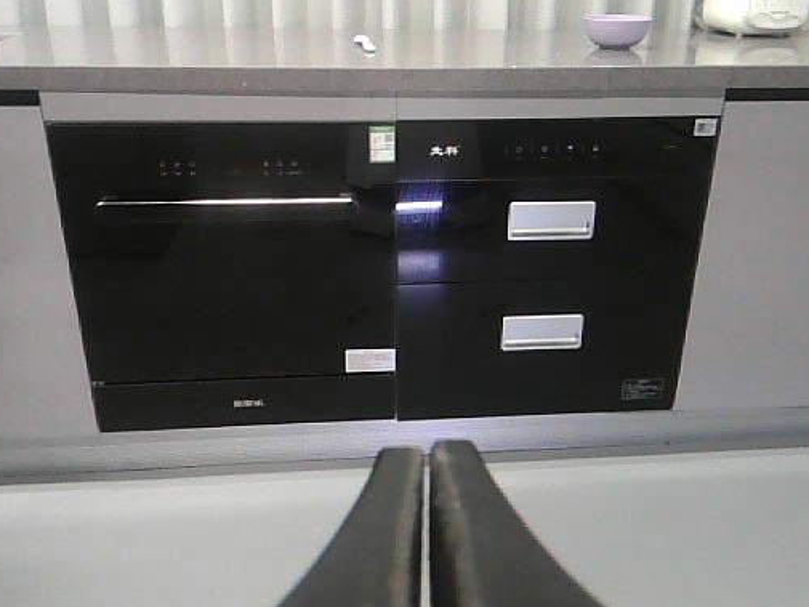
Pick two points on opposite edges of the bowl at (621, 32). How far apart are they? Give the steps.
True size ≈ 11.1 cm
Edge pixels: (587, 32), (646, 32)
Size in pixels = 646 - 587 = 59 px
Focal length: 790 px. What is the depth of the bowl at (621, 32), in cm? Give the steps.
Depth = focal length * true size / size in pixels = 790 * 11.1 / 59 = 148.6 cm
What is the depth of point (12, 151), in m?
1.311
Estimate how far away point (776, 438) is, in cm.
173.5
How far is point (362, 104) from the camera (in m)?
1.348
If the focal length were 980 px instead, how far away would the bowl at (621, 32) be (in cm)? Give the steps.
Depth = focal length * true size / size in pixels = 980 * 11.1 / 59 = 184.4 cm
